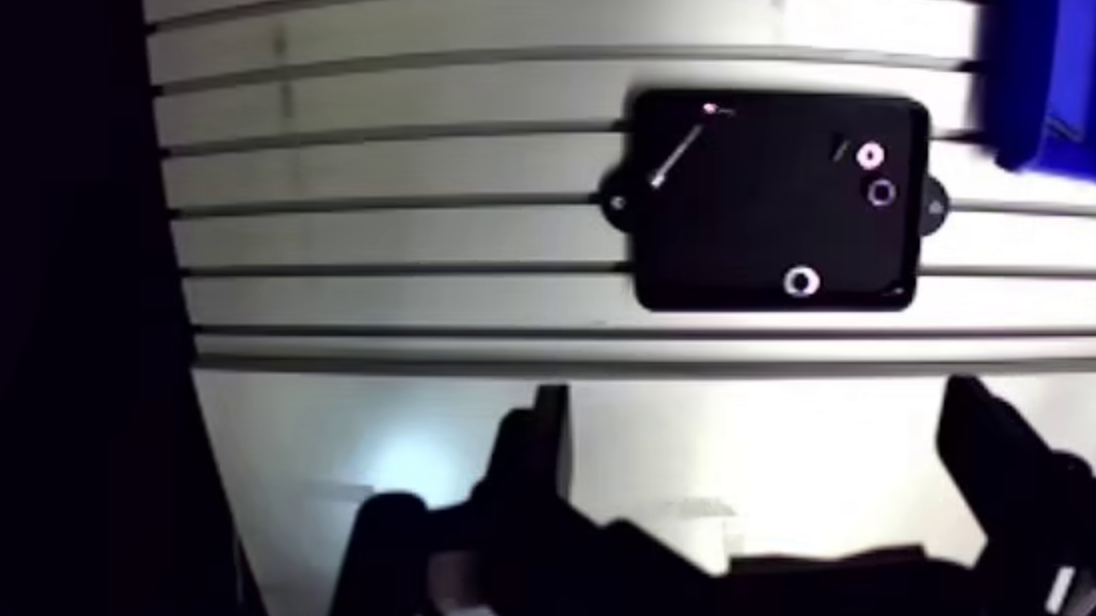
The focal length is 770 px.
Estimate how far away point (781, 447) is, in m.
0.576
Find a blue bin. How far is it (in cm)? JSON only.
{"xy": [1019, 51], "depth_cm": 44.3}
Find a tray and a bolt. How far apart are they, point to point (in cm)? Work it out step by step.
Tray: at (761, 237), depth ≈ 52.2 cm
Bolt: at (673, 155), depth ≈ 49.5 cm
Gap across the image ≈ 8.0 cm
Depth gap = 52.2 − 49.5 = 2.7 cm
Distance = √(gap across the image² + depth gap²) = √(8.0² + 2.7²) = 8.4 cm
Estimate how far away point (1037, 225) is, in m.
0.511
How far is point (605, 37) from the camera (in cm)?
48.0
